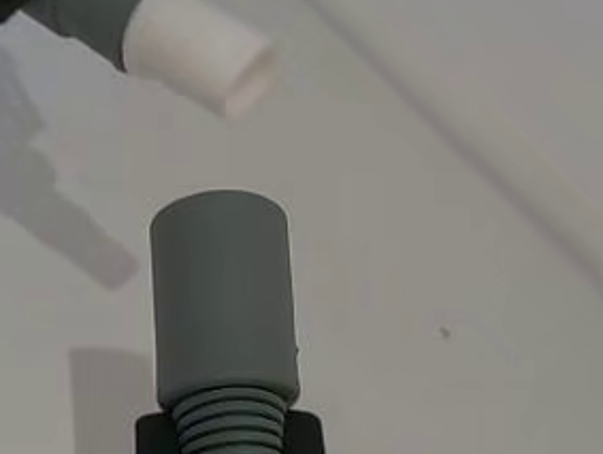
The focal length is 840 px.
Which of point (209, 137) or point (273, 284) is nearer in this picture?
point (273, 284)

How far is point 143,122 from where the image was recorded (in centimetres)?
35.7

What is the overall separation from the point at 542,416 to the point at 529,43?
241 millimetres

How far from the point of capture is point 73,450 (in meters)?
0.233

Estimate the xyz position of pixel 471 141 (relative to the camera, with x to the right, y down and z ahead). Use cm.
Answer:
(8.8, -4.3, 46.3)

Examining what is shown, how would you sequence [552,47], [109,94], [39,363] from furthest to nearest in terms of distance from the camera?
[552,47] > [109,94] > [39,363]

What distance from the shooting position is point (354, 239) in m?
0.361

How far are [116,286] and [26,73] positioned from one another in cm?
11.7

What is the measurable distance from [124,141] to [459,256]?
155 mm

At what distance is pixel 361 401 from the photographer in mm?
296

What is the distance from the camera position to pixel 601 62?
47.1 centimetres

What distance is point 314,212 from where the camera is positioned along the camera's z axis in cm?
36.2

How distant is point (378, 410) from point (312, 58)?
0.221m

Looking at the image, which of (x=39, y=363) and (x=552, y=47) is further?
(x=552, y=47)

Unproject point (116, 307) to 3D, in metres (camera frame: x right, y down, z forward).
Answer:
(-0.063, 0.027, 0.279)

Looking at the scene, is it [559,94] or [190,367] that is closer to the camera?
[190,367]

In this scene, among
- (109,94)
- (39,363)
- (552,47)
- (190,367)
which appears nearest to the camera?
(190,367)

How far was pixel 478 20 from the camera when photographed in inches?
20.25

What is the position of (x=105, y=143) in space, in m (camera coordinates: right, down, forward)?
(-0.079, -0.033, 0.336)

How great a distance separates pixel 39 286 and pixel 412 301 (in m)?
0.152

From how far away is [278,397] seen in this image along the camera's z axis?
0.155 m

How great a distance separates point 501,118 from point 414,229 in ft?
0.480

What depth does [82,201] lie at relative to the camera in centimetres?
30.9
